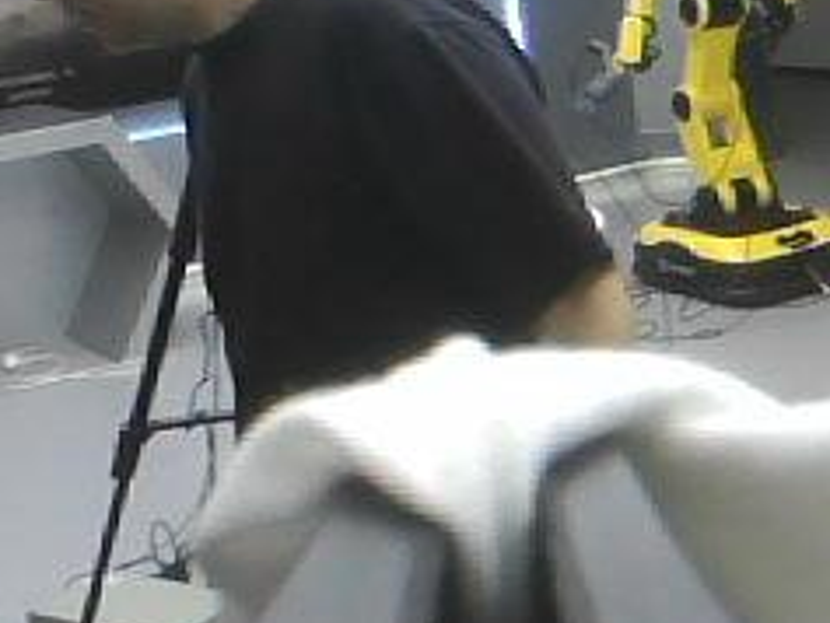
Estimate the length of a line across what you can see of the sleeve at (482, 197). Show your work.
Physical span: about 21.8 cm
Edge pixels: (409, 22), (533, 319)
Span in pixels = sqrt((533 - 409)^2 + (319 - 22)^2) = 322 px
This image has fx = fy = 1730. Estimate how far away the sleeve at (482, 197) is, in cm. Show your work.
Distance from the camera = focal length * physical span / span in pixels = 1730 * 21.8 / 322 = 117.1 cm
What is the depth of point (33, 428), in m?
4.068
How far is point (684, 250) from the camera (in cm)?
454.5
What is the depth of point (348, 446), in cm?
10.8
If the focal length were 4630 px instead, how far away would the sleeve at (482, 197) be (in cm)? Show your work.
Distance from the camera = focal length * physical span / span in pixels = 4630 * 21.8 / 322 = 313.5 cm
